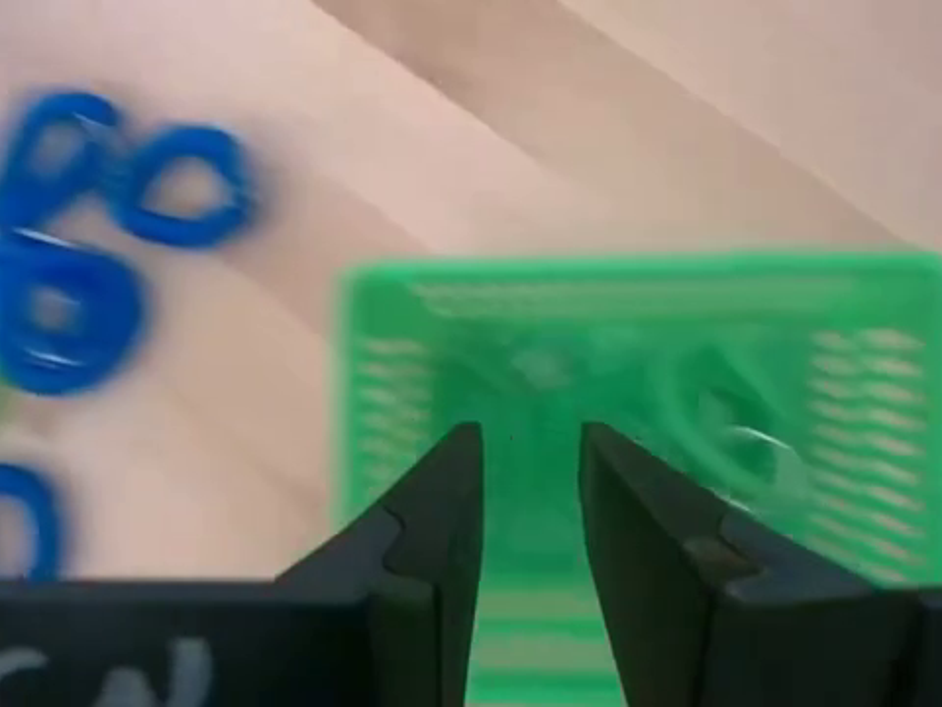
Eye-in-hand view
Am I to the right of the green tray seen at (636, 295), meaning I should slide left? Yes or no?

No.

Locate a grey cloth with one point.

Not in view.

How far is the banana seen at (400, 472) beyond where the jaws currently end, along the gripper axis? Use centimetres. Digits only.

Not in view.

